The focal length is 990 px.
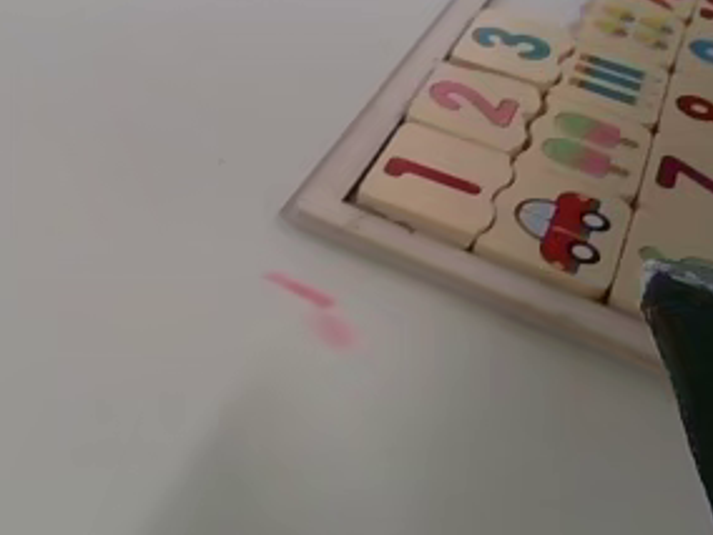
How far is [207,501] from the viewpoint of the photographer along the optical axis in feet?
0.516

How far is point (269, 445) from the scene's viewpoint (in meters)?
0.168

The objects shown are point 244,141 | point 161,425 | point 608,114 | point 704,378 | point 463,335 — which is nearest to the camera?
point 704,378

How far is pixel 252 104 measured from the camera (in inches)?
9.56

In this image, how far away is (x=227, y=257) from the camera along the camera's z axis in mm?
199

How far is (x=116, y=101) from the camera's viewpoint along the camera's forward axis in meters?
0.231

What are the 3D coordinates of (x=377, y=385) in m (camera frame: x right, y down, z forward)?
(0.003, 0.021, 0.183)

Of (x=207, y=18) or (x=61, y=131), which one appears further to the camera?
(x=207, y=18)

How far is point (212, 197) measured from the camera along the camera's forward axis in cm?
21.2

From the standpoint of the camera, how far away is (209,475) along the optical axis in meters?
0.161

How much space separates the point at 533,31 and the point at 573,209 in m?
0.086

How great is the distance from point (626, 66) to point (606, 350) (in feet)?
0.379

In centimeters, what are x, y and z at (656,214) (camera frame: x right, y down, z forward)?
(6.7, -1.2, 23.4)

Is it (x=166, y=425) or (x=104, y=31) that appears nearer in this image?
(x=166, y=425)

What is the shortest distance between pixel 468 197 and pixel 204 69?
7.7cm

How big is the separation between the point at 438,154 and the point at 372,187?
2.3 centimetres

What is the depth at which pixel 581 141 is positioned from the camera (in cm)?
25.2

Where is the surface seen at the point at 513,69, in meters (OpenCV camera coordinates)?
(0.042, -0.054, 0.275)

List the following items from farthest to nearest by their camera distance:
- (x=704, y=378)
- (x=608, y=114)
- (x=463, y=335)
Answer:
(x=608, y=114) > (x=463, y=335) > (x=704, y=378)

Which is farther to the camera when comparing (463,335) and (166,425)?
(463,335)

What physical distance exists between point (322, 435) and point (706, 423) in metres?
0.085

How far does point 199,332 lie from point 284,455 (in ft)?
0.098

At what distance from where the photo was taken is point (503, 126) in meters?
0.251
